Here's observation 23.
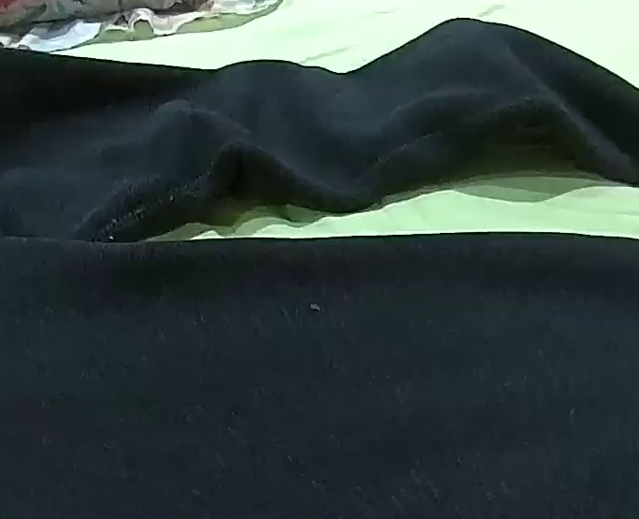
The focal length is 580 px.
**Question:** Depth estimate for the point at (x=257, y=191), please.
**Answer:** 23.7 cm

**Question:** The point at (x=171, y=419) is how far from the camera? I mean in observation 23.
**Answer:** 15.2 cm

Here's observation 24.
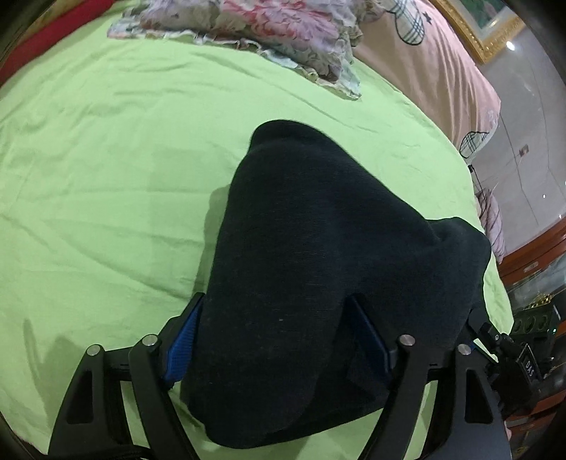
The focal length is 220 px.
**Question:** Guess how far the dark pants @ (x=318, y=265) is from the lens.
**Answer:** 9.7 cm

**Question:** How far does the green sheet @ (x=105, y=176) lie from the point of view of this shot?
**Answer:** 10.4 cm

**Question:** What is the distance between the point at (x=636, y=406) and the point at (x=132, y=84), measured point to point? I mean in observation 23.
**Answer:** 27.6 cm

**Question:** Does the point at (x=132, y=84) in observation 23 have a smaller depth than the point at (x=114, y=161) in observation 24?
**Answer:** no

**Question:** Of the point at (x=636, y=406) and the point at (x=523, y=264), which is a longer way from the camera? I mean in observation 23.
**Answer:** the point at (x=523, y=264)

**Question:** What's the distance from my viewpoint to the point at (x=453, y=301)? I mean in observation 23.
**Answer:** 18.7 cm

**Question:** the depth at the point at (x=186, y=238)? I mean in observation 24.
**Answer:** 11.8 cm

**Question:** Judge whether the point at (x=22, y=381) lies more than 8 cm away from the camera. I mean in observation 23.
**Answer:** yes

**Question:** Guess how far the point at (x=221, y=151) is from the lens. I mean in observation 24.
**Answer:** 15.2 cm

